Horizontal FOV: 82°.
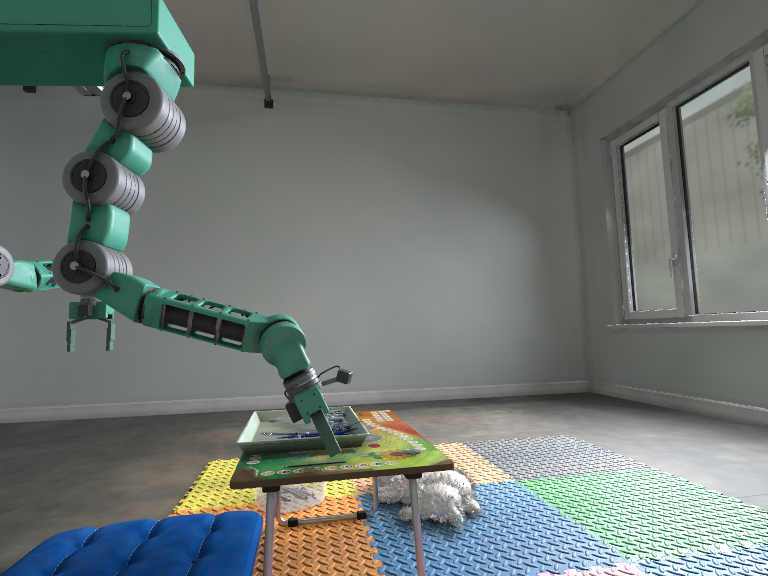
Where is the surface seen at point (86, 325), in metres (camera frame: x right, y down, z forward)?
(-2.186, 0.276, 3.220)

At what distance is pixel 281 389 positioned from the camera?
3.414 meters

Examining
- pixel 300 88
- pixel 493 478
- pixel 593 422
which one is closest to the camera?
pixel 493 478

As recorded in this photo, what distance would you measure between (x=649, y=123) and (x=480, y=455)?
2835 millimetres

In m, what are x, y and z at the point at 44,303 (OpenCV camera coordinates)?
(-2.469, 0.113, 3.186)

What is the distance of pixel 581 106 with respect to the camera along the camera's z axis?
3.968 m

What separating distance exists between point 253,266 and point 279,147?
101.2 cm

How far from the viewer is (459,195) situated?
384.9 cm

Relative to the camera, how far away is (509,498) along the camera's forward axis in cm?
144.4

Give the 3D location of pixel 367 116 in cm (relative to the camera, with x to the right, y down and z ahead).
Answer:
(-14.2, -147.7, 377.5)

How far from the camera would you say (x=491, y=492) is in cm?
149.3

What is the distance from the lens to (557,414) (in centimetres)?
288.2

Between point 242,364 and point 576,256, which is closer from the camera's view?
point 242,364

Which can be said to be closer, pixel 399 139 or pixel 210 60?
pixel 210 60

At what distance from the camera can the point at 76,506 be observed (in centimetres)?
148.9

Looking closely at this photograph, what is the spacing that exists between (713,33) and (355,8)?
2.210 meters

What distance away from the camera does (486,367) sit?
12.227 feet

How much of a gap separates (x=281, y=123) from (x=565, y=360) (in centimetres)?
317.3

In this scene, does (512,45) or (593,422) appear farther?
(512,45)

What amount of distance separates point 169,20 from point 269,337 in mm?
643

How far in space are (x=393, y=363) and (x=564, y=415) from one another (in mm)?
1340

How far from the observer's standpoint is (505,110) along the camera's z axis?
401.7 cm

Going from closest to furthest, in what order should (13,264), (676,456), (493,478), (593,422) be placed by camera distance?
(13,264), (493,478), (676,456), (593,422)
